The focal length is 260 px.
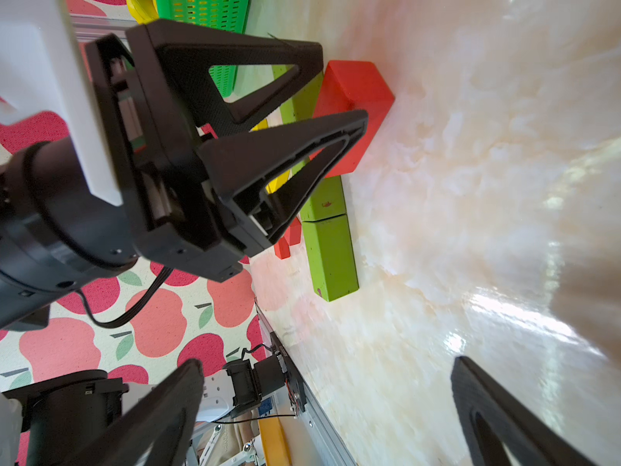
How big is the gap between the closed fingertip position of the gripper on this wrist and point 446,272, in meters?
0.08

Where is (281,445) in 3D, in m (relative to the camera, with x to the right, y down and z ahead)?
(-0.088, 0.609, 0.827)

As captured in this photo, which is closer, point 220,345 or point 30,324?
point 30,324

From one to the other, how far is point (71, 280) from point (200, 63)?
0.10 metres

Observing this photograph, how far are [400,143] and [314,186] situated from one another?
2.21 inches

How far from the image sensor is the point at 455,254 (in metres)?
0.13

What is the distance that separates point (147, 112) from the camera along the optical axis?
96 millimetres

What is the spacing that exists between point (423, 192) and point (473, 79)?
5.2cm

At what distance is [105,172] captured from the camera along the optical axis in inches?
3.15

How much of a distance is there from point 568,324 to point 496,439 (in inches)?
1.84

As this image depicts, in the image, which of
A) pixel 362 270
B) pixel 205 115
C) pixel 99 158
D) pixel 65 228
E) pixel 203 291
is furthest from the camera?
pixel 203 291

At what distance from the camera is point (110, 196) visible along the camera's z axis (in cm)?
8.5

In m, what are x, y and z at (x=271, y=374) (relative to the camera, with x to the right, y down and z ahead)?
(-0.077, 0.268, 0.543)

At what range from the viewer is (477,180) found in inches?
4.25

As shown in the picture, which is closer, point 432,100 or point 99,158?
point 99,158

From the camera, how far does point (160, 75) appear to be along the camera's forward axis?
0.329ft

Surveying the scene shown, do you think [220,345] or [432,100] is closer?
[432,100]

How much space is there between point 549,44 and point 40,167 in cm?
17.8

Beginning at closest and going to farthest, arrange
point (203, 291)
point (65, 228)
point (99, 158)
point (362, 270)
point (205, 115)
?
point (99, 158) → point (65, 228) → point (205, 115) → point (362, 270) → point (203, 291)

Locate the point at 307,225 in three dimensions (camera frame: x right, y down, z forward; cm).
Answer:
(-0.1, -0.6, 21.0)

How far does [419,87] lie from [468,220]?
0.06 meters

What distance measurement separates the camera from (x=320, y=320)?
1.051ft

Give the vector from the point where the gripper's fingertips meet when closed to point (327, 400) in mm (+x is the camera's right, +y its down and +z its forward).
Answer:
(19, 166, 268)

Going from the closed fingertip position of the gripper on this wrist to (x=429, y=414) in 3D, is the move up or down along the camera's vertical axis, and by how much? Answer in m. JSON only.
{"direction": "down", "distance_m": 0.064}

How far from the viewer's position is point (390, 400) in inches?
8.34

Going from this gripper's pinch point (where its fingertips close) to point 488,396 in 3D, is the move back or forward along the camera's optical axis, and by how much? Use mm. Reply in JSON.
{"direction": "back", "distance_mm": 23}

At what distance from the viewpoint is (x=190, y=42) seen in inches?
4.35
